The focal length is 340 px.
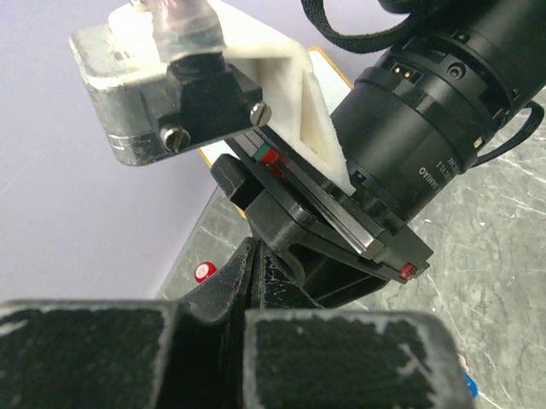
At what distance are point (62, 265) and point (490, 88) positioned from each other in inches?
22.77

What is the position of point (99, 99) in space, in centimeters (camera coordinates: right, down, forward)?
(-3.6, -2.3, 6.9)

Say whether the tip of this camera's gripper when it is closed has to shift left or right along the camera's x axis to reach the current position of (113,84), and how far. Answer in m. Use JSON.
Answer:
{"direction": "left", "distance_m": 0.034}

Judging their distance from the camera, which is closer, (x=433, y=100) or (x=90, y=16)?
(x=433, y=100)

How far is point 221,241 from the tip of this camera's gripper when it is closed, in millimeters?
500

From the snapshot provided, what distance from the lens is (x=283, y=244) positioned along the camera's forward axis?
4.25 inches

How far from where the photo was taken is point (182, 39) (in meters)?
0.067

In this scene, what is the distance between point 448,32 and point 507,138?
18.74 inches

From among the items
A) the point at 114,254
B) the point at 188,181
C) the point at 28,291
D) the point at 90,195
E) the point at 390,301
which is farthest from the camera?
the point at 188,181

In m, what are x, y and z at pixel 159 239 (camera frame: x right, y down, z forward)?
(-0.221, 0.065, 0.656)

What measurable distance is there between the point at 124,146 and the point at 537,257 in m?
0.469

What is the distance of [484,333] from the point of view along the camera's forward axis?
367mm

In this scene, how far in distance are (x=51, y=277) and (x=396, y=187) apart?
54.7 cm

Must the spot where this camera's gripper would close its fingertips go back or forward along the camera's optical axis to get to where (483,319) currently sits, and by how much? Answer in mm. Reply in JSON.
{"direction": "forward", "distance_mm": 226}

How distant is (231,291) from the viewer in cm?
8.7

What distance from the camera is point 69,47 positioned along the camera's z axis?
485 millimetres

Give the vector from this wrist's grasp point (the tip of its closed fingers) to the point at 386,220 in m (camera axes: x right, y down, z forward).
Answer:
(0.038, -0.014, -0.033)

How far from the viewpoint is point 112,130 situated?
7.4 centimetres

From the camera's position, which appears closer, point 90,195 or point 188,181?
point 90,195

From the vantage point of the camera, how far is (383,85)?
123mm

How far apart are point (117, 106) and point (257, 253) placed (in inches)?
2.74

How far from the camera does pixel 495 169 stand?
0.474 m

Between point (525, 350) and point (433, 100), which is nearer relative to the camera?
point (433, 100)

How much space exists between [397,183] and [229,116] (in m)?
0.068

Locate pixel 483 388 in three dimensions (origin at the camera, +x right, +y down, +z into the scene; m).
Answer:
(0.217, 0.188, 0.340)

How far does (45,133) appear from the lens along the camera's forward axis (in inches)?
18.66

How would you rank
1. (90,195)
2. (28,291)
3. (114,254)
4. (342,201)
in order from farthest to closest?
(114,254), (90,195), (28,291), (342,201)
